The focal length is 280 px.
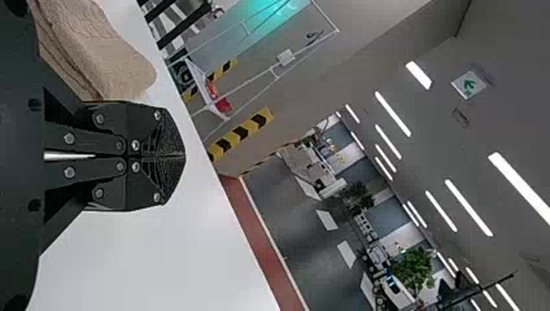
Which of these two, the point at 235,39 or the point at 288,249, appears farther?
the point at 288,249

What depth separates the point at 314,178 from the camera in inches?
352.63

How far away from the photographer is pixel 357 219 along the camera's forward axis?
1271.8 cm

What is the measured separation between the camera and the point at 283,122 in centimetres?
258.2

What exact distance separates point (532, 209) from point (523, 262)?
1.957 meters

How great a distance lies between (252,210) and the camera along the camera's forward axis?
10.276ft

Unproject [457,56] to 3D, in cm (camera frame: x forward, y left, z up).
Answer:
(296.8, -189.2, 104.3)

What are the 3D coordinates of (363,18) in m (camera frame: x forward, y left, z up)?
(2.229, -0.673, 1.080)

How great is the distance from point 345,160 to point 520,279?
7698 mm

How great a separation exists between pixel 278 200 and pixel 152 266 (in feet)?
13.197

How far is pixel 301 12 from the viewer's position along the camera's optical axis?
8.070 feet

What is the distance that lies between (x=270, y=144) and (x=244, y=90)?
0.645 metres

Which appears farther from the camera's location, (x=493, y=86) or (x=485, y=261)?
(x=485, y=261)

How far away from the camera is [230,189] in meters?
2.924

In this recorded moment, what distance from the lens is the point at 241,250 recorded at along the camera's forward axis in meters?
0.513

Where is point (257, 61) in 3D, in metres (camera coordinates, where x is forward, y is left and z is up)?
(2.481, 0.192, 0.819)

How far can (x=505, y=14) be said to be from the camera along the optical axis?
7.031 ft

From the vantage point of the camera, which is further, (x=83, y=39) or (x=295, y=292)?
(x=295, y=292)

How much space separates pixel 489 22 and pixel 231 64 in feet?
7.254

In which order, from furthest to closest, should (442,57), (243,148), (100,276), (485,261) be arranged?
1. (485,261)
2. (442,57)
3. (243,148)
4. (100,276)

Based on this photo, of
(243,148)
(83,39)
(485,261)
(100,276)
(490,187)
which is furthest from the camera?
(485,261)

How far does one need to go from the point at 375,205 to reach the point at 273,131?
11.143 meters

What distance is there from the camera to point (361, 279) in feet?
21.497
